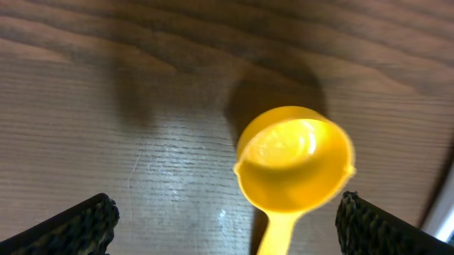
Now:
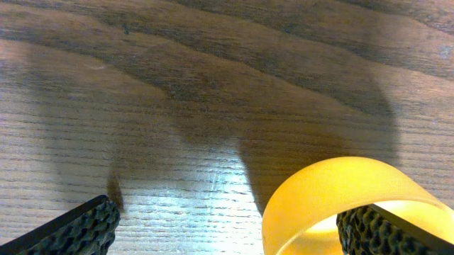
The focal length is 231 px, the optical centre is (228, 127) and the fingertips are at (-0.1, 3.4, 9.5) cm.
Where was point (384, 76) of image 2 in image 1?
[312, 60]
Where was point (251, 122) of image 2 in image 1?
[229, 89]
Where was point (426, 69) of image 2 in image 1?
[338, 56]
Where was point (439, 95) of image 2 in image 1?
[349, 73]
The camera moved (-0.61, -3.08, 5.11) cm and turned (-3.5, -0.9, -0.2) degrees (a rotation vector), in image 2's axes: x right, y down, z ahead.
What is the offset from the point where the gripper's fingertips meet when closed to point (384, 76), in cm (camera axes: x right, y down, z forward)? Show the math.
In image 1: (312, 60)
Lens distortion: small
Without the rotation = (312, 60) rotated by (3.5, 0.9, 0.2) degrees = (318, 44)
Parallax in x = 318 − 384 = -66 px
Pixels from centre = 318 − 228 = 90 px
Depth = (focal length × move right − pixels from centre × move ahead) / parallax = (231 × (-0.61) − 90 × 5.11) / (-66) = (-140.91 − 459.9) / (-66) = -600.81 / (-66) = 9.1 cm
Right of the camera = (x − centre x) × depth / focal length = (384 − 228) × 9.1 / 231 = 6.1 cm
Down from the camera = (y − centre y) × depth / focal length = (76 − 127) × 9.1 / 231 = -2.0 cm
From the fingertips = (right, down, depth) − fingertips = (6.1, -2.0, 9.1) − (-0.1, 3.4, 9.5) = (6.2, -5.4, -0.4) cm
Would closing now pinch that exact spot? no
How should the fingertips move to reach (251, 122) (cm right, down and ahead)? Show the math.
In image 1: (229, 89)
Lens distortion: small
Without the rotation = (229, 89) rotated by (3.5, 0.9, 0.2) degrees = (233, 74)
Parallax in y = 74 − 122 = -48 px
Pixels from centre = 74 − 127 = -53 px
Depth = (focal length × move down − pixels from centre × move ahead) / parallax = (231 × (-3.08) − (-53) × 5.11) / (-48) = (-711.48 − (-270.83)) / (-48) = -440.65 / (-48) = 9.2 cm
Right of the camera = (x − centre x) × depth / focal length = (251 − 228) × 9.2 / 231 = 0.9 cm
Down from the camera = (y − centre y) × depth / focal length = (122 − 127) × 9.2 / 231 = -0.2 cm
From the fingertips = (right, down, depth) − fingertips = (0.9, -0.2, 9.2) − (-0.1, 3.4, 9.5) = (1.0, -3.6, -0.3) cm
Would closing now pinch that exact spot? no
